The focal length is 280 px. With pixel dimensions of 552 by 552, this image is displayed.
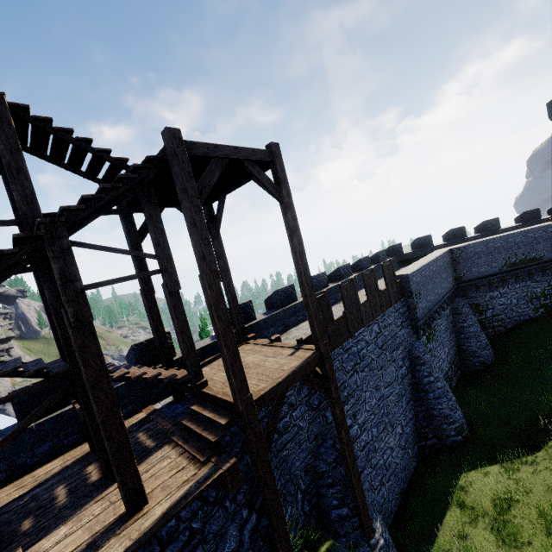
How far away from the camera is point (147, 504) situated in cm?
490

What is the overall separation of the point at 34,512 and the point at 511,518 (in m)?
14.3

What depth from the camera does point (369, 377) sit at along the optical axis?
11.8 metres

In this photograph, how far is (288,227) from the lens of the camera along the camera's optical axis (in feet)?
25.4

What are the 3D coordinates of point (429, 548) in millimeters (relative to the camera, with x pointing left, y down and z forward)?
(-5378, 9559, 9695)

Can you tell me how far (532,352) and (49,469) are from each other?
2500 centimetres

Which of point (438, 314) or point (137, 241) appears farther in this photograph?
point (438, 314)

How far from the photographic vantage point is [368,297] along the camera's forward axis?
1232 cm

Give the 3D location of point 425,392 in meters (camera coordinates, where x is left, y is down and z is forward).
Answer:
(-7.76, 6.01, 14.30)

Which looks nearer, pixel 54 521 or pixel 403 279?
pixel 54 521

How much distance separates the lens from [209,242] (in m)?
5.82

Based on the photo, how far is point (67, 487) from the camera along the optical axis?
5906mm

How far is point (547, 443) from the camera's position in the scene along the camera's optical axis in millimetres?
12406

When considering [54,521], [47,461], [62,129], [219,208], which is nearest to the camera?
[54,521]

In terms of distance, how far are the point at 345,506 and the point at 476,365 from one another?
16120 millimetres

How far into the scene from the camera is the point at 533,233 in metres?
20.0

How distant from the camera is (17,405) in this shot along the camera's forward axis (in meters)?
7.14

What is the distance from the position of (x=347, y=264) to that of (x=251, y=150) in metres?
13.0

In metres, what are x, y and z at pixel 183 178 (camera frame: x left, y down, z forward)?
(1.88, -1.98, 5.59)

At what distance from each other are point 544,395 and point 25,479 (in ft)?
71.3

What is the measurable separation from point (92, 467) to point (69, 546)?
7.14ft

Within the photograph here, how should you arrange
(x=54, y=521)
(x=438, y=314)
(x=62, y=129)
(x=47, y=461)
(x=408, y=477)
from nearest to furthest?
(x=54, y=521) < (x=62, y=129) < (x=47, y=461) < (x=408, y=477) < (x=438, y=314)

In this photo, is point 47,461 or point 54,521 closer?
point 54,521
